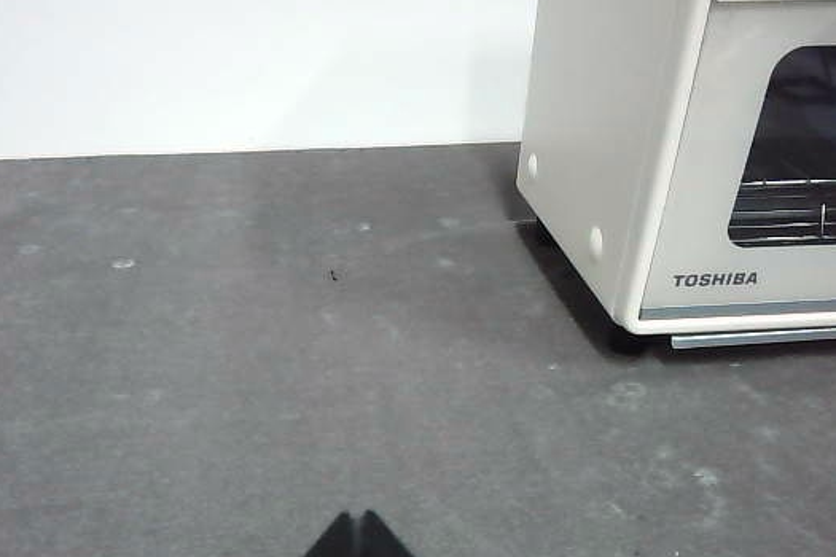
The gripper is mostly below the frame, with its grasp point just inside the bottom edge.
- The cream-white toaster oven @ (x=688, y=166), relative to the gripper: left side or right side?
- right
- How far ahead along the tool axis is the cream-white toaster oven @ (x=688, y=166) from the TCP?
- 21.8 cm
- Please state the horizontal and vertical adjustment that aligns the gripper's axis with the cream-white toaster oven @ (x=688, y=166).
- 14.1 cm to the right / 3.8 cm up
